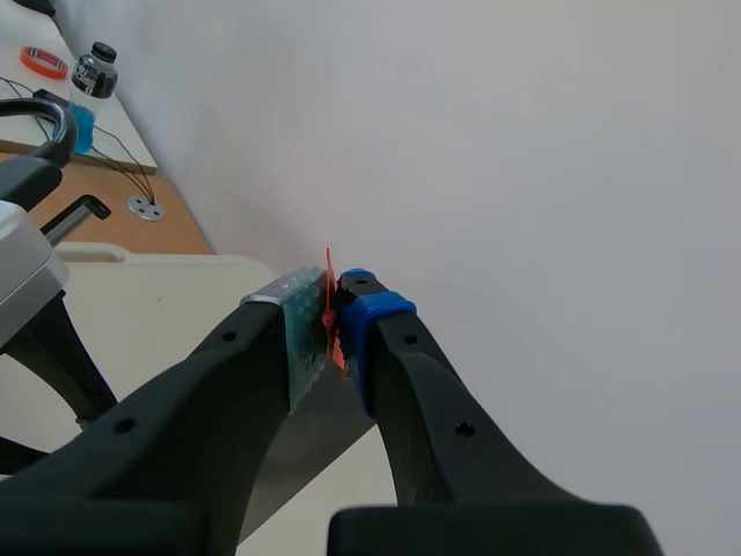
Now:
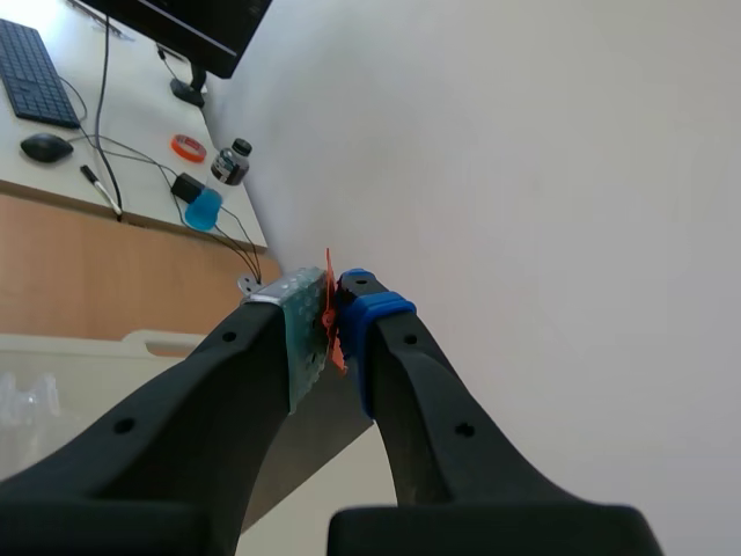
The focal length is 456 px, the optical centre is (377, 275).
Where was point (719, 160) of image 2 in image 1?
[571, 22]
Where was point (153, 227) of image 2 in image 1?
[15, 152]
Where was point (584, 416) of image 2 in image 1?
[471, 278]
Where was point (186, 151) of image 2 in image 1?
[42, 66]
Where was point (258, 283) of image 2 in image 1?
[152, 204]
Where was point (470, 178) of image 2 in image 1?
[352, 67]
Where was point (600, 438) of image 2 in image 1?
[486, 295]
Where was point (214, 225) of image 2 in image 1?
[91, 146]
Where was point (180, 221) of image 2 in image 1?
[47, 144]
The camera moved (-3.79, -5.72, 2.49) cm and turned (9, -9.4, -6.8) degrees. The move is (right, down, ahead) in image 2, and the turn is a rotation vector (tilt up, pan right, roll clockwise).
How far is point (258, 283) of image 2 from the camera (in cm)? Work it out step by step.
Match in image 1: (152, 204)
Lens distortion: small
Corrected for the turn = (152, 204) rotated by (-9, 9.4, 6.8) degrees = (246, 258)
Disparity in y = 258 - 283 = -25 px
Pixels from centre = 258 - 275 = -17 px
Depth = (focal length * move down - pixels from centre * move ahead) / disparity = (456 * (-5.72) - (-17) * 2.49) / (-25) = (-2608.32 - (-42.33)) / (-25) = -2565.99 / (-25) = 102.6 cm
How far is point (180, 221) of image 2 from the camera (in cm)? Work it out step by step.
Match in image 1: (47, 144)
Lens distortion: too large to triangulate
Depth by eye ~ 96.8 cm
